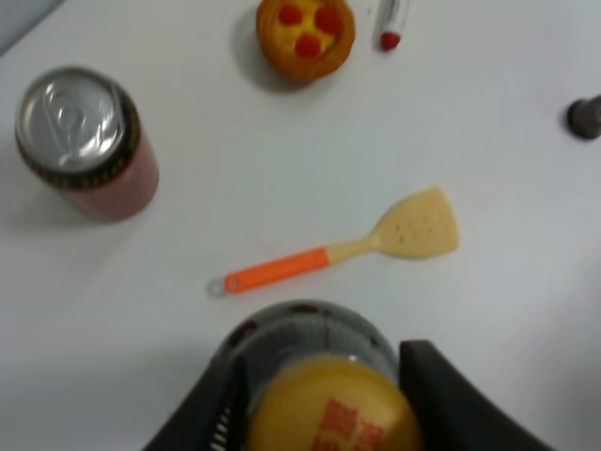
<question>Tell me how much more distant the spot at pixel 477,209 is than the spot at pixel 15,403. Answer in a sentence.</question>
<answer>Taking the spot at pixel 15,403 as the reference, the spot at pixel 477,209 is farther away by 62 mm.</answer>
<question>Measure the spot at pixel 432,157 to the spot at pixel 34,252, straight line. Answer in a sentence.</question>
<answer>A straight line from the spot at pixel 432,157 to the spot at pixel 34,252 would be 242 mm long.</answer>
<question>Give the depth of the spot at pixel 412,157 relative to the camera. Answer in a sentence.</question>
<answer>The spot at pixel 412,157 appears at a camera distance of 363 mm.</answer>
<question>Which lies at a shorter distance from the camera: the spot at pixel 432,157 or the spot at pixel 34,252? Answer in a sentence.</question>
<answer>Between the spot at pixel 432,157 and the spot at pixel 34,252, the one that comes first in depth is the spot at pixel 34,252.</answer>
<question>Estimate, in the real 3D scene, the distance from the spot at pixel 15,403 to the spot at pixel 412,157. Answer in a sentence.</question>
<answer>Measured in 3D, the distance from the spot at pixel 15,403 to the spot at pixel 412,157 is 266 mm.</answer>
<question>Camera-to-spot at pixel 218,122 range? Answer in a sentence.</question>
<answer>The distance between the lens and the spot at pixel 218,122 is 345 mm.</answer>
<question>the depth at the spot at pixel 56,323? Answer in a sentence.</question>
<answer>In camera coordinates, the spot at pixel 56,323 has a depth of 312 mm.</answer>
